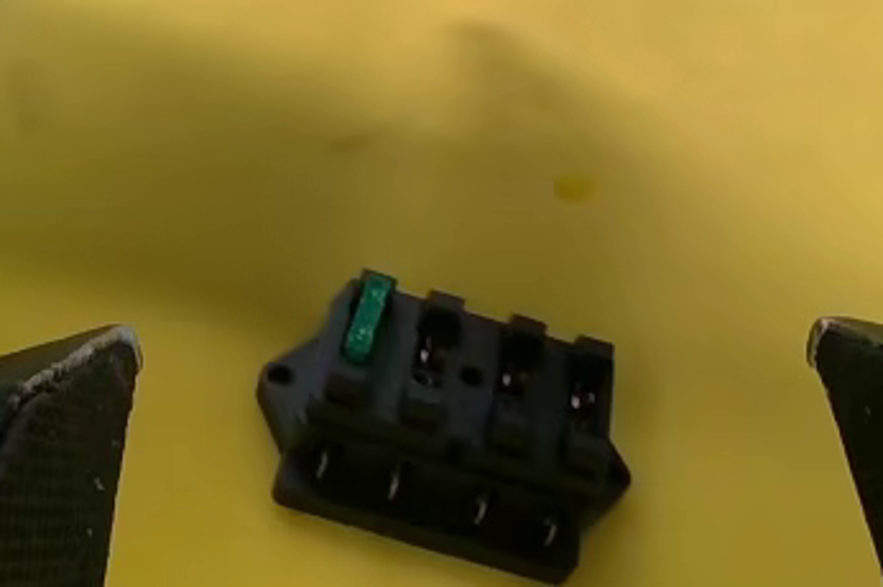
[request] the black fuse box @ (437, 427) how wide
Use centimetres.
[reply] It measures about 4.8 centimetres.
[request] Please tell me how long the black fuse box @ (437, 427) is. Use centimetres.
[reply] Approximately 8.3 centimetres.
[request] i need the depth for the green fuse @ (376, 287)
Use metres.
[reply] Roughly 0.202 metres.
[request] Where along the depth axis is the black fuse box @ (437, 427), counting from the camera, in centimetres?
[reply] The black fuse box @ (437, 427) sits about 19.3 centimetres away.
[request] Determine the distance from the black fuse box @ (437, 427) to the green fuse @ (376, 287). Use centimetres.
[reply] About 3.1 centimetres, straight-line.
